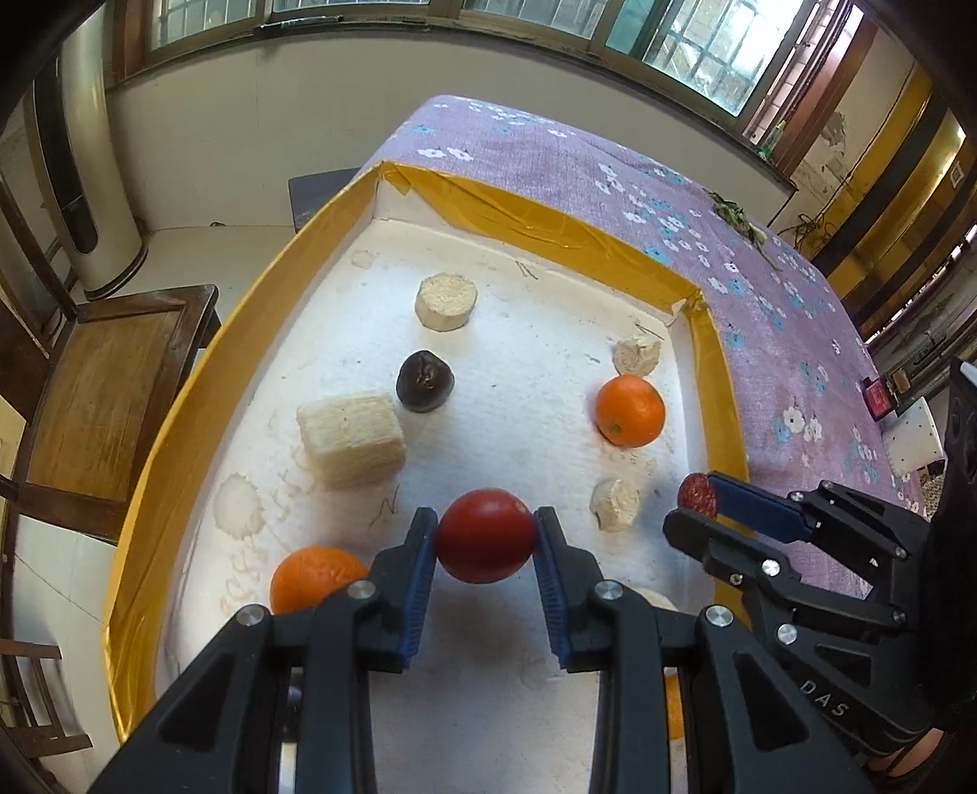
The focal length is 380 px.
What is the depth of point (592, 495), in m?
0.17
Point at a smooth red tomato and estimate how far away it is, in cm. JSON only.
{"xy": [487, 535], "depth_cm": 10.4}
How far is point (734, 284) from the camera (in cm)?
32.6
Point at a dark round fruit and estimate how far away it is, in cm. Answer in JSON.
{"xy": [425, 381], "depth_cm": 14.3}
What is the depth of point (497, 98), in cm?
82.1
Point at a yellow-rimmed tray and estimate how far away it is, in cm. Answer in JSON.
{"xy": [189, 394], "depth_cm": 9.2}
